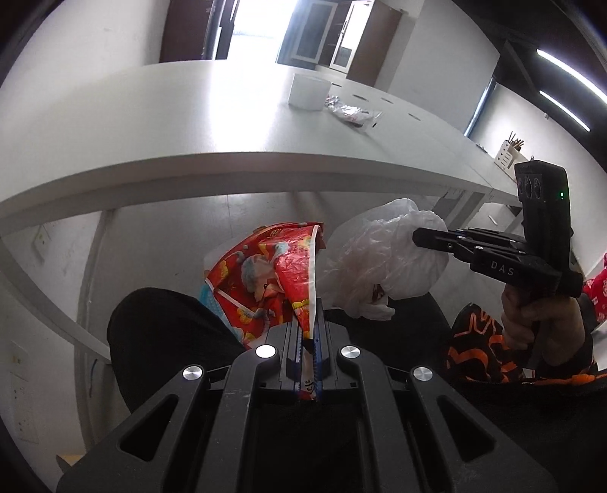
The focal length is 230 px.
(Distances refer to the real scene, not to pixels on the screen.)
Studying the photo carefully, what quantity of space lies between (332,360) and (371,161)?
0.758 ft

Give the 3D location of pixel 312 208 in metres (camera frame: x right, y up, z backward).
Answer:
(0.039, 0.253, -1.362)

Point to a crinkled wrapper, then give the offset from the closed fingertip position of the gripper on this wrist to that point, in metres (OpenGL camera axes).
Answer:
[352, 113], offset (0.077, 0.263, -0.202)

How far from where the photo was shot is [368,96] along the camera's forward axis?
2.344 ft

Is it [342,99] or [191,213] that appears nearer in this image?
[342,99]

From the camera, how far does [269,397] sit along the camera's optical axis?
0.223ft

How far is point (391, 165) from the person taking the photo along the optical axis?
0.865 ft

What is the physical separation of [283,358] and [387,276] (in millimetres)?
161

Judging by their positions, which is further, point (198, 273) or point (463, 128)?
point (463, 128)

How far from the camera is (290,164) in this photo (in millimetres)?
213

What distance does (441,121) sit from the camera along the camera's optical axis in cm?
120.8

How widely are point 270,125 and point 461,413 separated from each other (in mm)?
296

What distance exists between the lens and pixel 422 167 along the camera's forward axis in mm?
298

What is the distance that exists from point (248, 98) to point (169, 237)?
86.7 cm

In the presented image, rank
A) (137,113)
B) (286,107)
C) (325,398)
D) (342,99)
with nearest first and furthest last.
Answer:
1. (325,398)
2. (137,113)
3. (286,107)
4. (342,99)

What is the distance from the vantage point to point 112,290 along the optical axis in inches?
27.93

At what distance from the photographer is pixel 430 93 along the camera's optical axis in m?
2.063

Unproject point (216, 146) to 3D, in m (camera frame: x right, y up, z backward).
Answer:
(-0.080, 0.093, -0.183)

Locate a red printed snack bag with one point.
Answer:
[273, 276]

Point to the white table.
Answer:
(151, 125)

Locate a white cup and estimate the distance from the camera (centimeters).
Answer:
(308, 90), 32.2 centimeters
